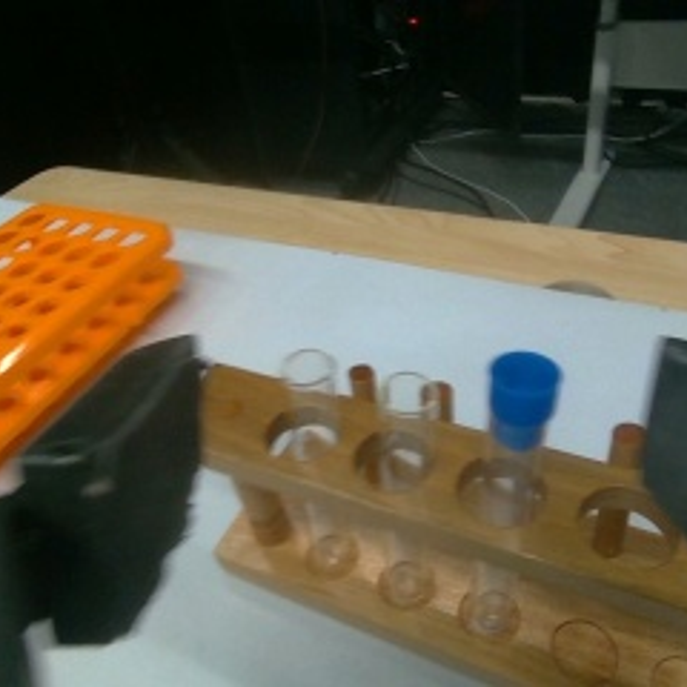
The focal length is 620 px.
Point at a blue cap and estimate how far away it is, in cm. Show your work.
Position in the image: (528, 376)
Edge pixels: (526, 353), (526, 427)
Span in pixels = 427 − 353 = 74 px
True span ≈ 1.7 cm
Depth = focal length × true span ÷ span in pixels = 620 × 1.7 ÷ 74 = 14.2 cm
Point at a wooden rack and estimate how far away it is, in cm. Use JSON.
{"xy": [628, 608], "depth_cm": 14.2}
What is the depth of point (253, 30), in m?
1.40
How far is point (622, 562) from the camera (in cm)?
14.1
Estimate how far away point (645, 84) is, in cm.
146.5
